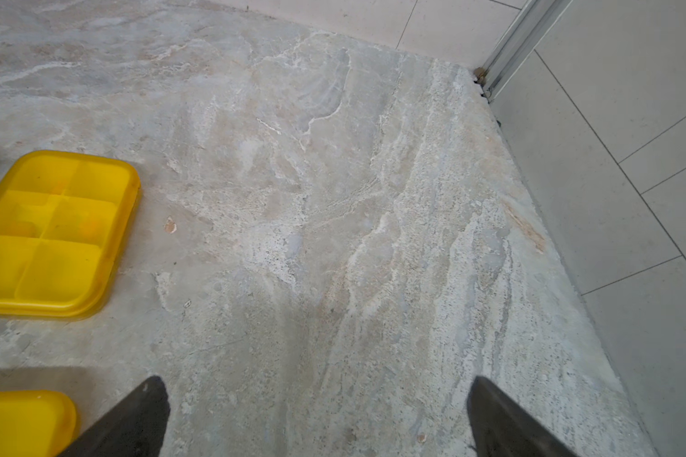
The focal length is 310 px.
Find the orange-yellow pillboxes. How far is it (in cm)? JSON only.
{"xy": [43, 234], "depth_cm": 17.5}
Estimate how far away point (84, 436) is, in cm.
7.0
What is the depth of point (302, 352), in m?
0.20
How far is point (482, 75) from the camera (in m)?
0.47
